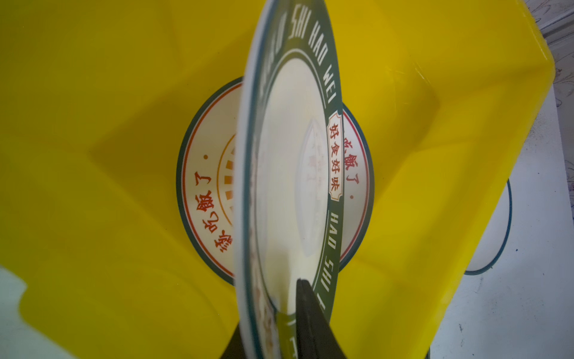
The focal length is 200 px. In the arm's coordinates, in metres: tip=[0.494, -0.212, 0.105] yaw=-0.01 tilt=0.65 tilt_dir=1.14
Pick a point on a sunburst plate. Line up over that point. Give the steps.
Sunburst plate: at (205, 173)
Where the gripper would land: (281, 293)
Error right in the picture ≈ -0.039 m
Error up in the picture ≈ 0.061 m
Picture right, in the arm's axes = (cos(yaw), sin(yaw)) = (cos(-0.01), sin(-0.01)) = (1.000, -0.010)
Picture up, in the arm's axes = (-sin(yaw), cos(yaw)) = (0.010, 1.000)
Move = error right × picture right + error up × picture up = -0.039 × (1.000, -0.010) + 0.061 × (0.010, 1.000) = (-0.038, 0.061) m
Goal = tip + move = (0.494, -0.212) + (-0.038, 0.061) = (0.456, -0.151) m
Distance to move = √((-0.038)² + 0.061²) = 0.072 m
Lined up before the move (within 0.02 m)? 0.072 ≥ 0.02, so no
